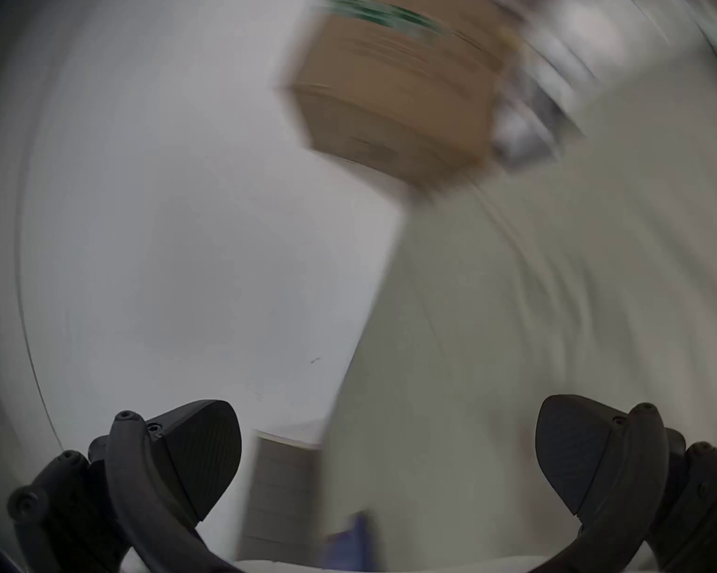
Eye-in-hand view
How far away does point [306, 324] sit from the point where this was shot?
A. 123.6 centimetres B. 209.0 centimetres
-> A.
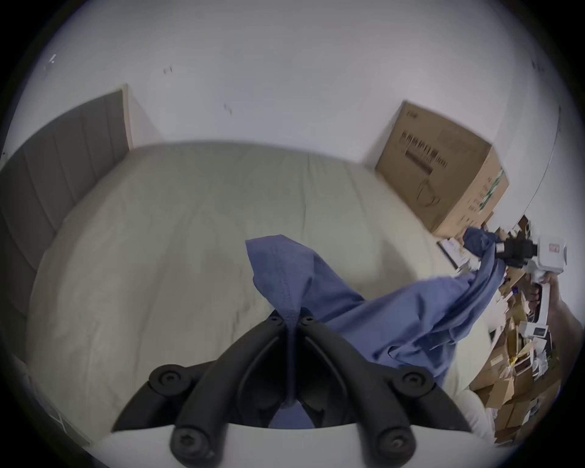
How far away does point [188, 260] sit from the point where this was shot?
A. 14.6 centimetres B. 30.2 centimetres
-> B.
